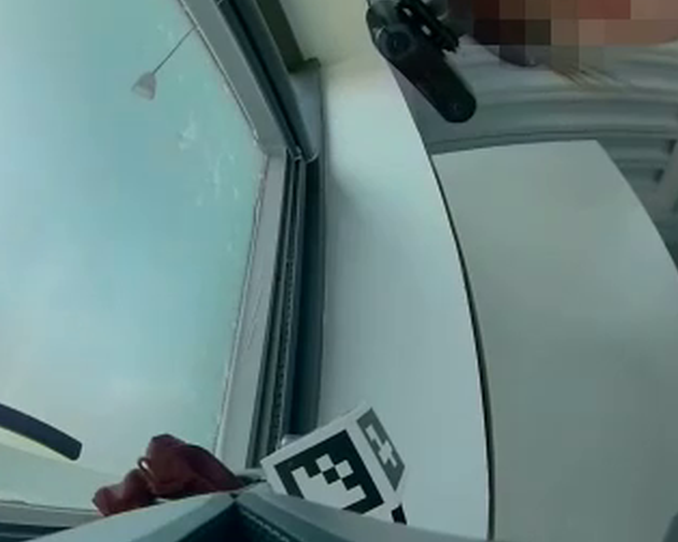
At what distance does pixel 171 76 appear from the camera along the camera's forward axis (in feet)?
1.352

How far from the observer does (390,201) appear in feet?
2.473

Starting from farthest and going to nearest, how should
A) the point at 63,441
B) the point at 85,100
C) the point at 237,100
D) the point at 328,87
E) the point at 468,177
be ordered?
the point at 328,87 > the point at 468,177 > the point at 237,100 > the point at 85,100 > the point at 63,441

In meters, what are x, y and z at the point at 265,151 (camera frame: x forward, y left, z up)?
(0.735, 0.154, 0.277)

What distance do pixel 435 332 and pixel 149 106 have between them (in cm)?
54.0

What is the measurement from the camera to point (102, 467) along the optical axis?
0.626ft

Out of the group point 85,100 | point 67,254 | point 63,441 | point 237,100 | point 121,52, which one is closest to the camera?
point 63,441

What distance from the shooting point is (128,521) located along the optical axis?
0.196 ft

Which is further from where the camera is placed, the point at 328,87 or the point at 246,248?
the point at 328,87

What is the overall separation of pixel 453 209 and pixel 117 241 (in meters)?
0.621

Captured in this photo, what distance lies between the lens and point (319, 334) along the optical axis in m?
0.549

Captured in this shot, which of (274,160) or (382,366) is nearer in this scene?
(382,366)

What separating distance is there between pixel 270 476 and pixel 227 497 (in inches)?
4.16

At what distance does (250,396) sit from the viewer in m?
0.426

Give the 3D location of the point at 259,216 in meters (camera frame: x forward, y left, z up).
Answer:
(0.639, 0.152, 0.112)

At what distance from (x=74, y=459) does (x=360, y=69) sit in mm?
1372

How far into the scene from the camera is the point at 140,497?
18.1 centimetres

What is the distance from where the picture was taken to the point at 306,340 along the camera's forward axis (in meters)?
0.524

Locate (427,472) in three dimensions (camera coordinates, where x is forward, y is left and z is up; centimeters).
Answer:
(43.4, -14.4, -28.0)

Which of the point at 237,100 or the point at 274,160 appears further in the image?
the point at 274,160

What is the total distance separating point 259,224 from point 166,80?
0.999ft

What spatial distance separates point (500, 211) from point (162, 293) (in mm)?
647

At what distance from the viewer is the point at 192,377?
1.167 ft
